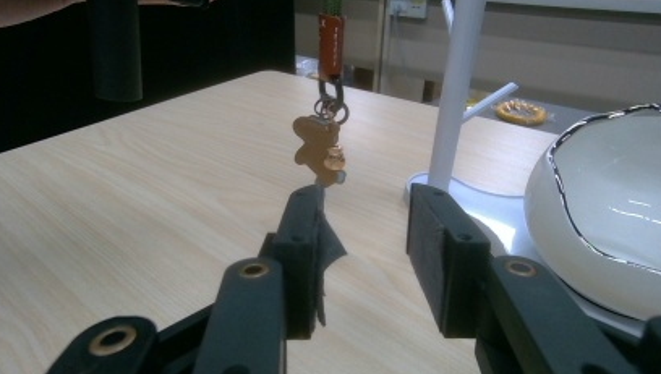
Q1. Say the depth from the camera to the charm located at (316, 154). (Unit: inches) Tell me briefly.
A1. 10.1 in from the camera.

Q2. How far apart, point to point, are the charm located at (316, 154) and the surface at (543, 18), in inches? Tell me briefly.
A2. Roughly 58.8 in.

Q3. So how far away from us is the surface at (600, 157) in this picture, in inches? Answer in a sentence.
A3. It's roughly 9.3 in from the lens.

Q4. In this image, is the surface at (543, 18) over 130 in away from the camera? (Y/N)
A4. N

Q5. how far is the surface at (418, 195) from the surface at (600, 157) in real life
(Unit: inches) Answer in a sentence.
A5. My estimate is 8.4 in.

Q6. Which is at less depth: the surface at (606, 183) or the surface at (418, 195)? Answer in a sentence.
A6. The surface at (418, 195) is closer.

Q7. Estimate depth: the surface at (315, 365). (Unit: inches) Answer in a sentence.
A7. It's 8.0 in away.

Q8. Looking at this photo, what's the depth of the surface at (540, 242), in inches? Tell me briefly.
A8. About 8.8 in from the camera.

